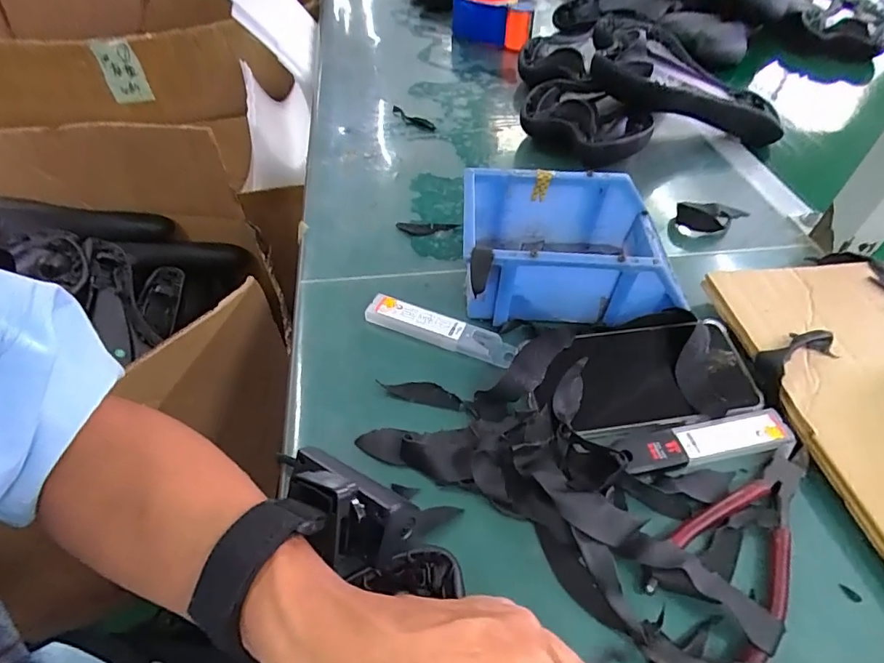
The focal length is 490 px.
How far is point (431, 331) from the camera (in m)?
0.39
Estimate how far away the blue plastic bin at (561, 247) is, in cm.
41.0
